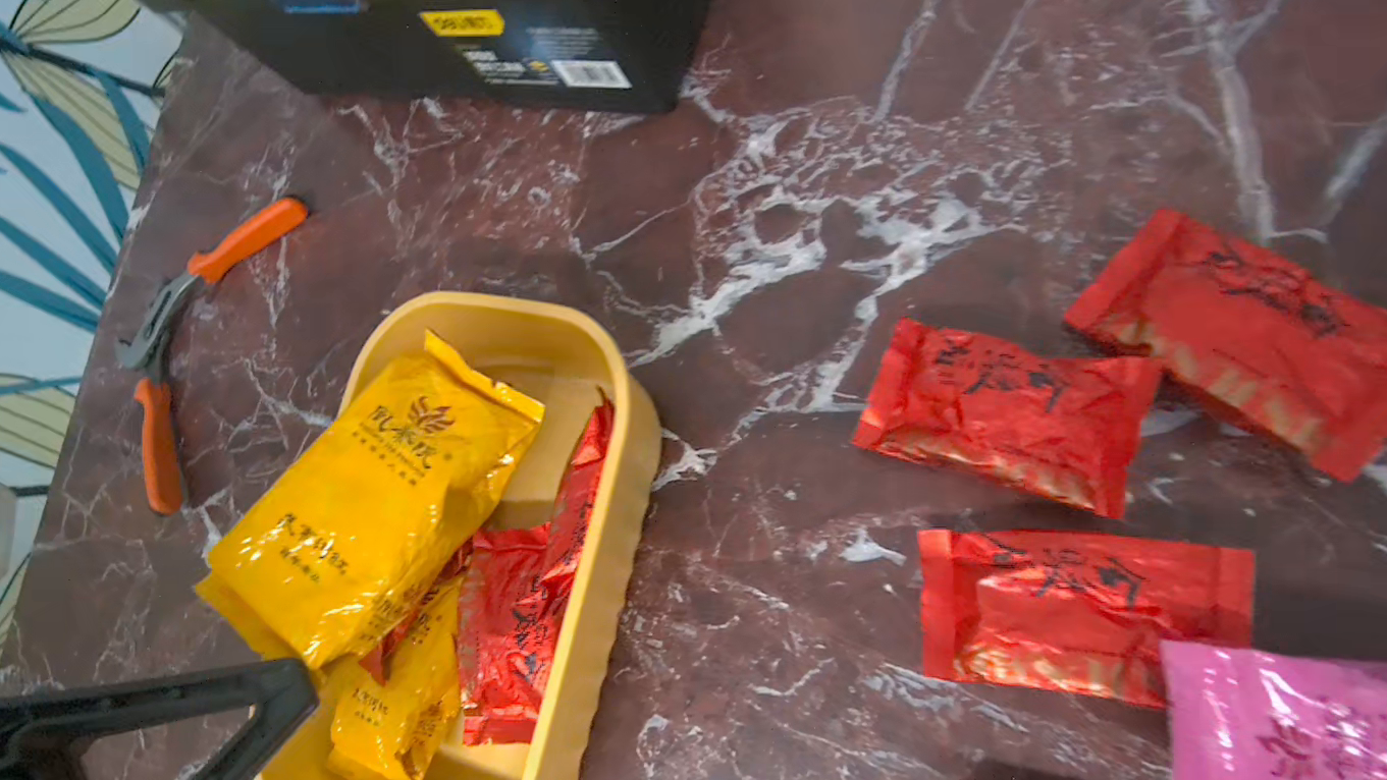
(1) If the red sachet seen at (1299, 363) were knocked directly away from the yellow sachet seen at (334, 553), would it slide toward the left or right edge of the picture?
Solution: right
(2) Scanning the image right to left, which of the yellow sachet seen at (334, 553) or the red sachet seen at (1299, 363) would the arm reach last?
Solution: the yellow sachet
